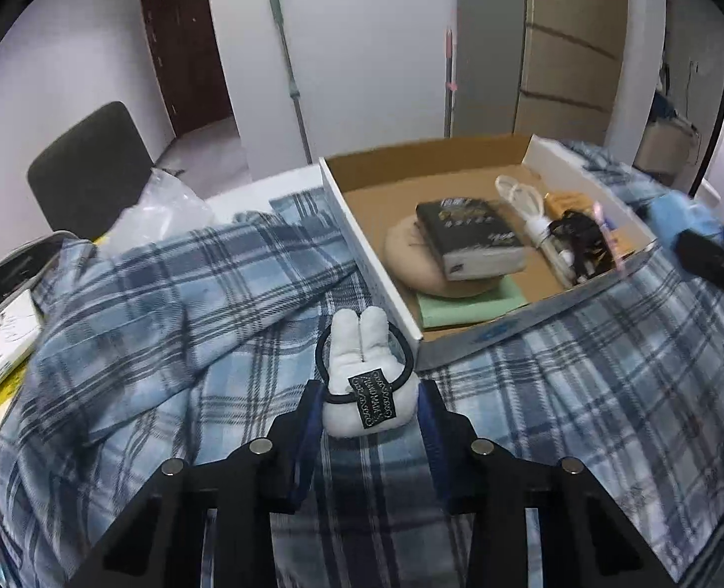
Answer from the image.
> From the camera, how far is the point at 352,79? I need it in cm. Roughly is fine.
101 centimetres
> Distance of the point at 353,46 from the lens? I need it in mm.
900 millimetres
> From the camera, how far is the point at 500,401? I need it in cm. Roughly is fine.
15 centimetres
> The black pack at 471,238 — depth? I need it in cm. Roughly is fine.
15 centimetres
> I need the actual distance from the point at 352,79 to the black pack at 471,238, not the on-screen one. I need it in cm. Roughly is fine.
120 centimetres
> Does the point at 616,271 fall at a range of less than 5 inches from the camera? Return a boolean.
false
